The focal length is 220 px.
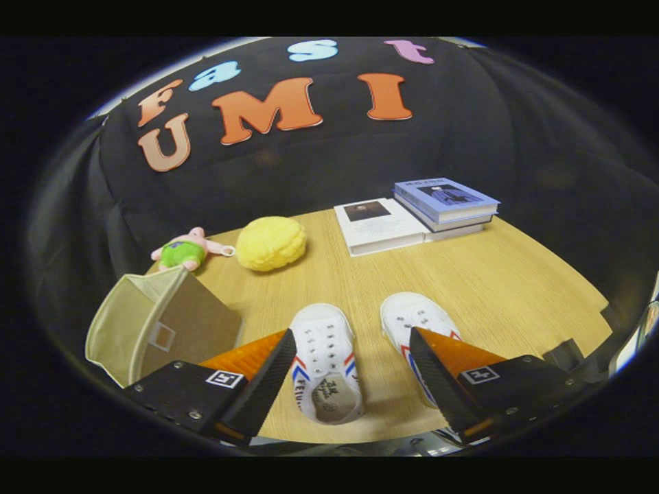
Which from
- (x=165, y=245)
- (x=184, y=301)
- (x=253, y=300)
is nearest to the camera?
(x=184, y=301)

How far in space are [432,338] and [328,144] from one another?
73.7 cm

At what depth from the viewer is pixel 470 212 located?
39.9 centimetres

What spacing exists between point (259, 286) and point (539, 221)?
1184 millimetres

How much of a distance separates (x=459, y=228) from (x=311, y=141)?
0.56 meters

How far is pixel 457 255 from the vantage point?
0.39 metres

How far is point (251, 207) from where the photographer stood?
803 millimetres

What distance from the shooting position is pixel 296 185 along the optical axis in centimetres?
76.6

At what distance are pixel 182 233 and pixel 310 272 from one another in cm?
74.0

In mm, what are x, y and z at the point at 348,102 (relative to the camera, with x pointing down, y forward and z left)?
(-549, 596, -46)

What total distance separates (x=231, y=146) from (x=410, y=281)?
0.74 m

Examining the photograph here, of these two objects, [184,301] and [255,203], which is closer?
[184,301]

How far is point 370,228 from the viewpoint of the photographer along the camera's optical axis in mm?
499

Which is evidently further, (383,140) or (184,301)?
(383,140)

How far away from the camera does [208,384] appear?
0.06m

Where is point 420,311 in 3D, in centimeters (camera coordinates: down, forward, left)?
(8.9, 24.7, -10.9)

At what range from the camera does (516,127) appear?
574 millimetres

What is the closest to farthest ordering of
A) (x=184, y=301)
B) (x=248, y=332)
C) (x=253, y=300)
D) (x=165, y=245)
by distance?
(x=184, y=301) < (x=248, y=332) < (x=253, y=300) < (x=165, y=245)

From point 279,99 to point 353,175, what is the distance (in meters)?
0.41

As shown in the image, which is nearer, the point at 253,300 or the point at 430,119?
the point at 253,300

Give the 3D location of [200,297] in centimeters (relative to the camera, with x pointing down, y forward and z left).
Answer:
(7.3, 25.4, 17.1)

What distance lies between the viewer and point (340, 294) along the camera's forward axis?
365 mm

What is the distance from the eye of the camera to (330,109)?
60.9 centimetres
